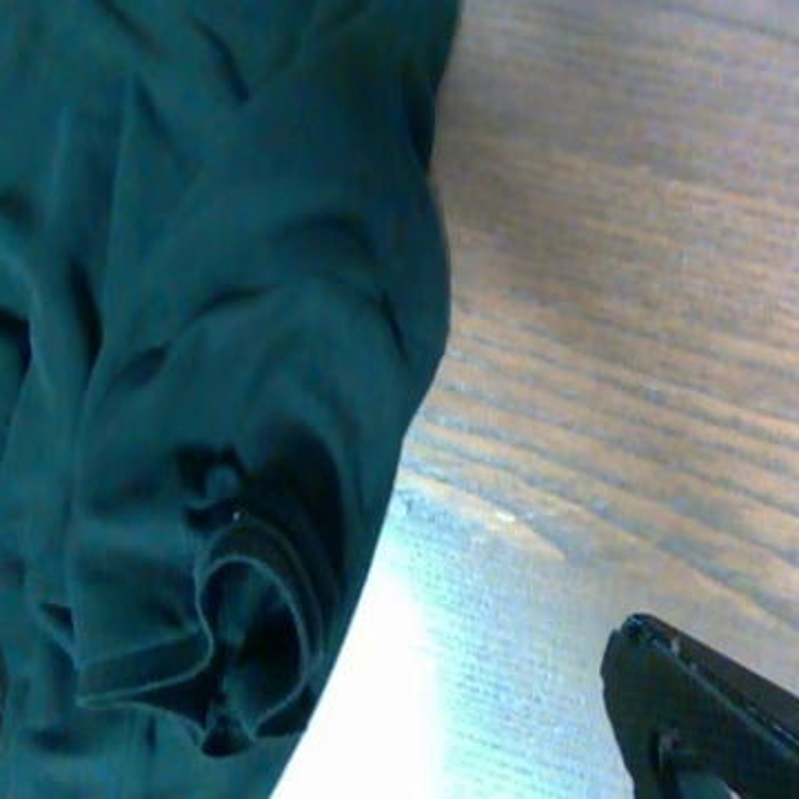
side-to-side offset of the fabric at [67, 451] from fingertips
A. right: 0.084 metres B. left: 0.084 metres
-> B
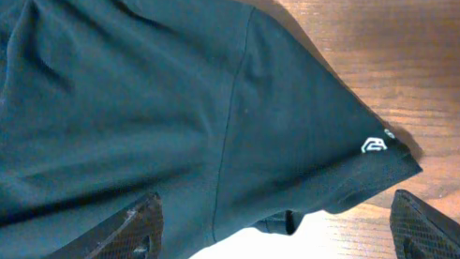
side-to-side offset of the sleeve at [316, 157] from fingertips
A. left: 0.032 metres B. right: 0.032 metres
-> B
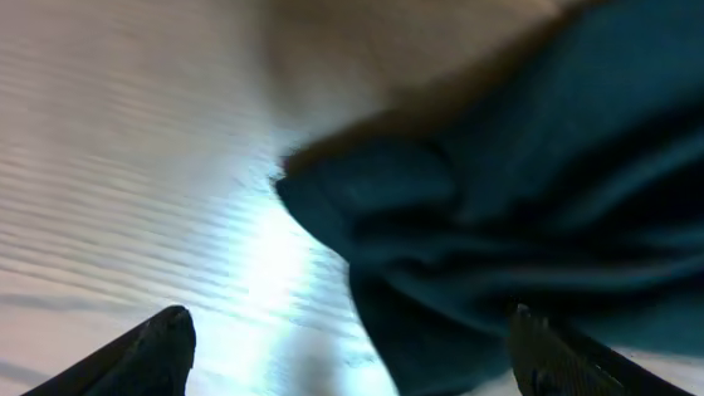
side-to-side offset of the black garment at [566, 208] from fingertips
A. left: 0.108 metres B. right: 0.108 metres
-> B
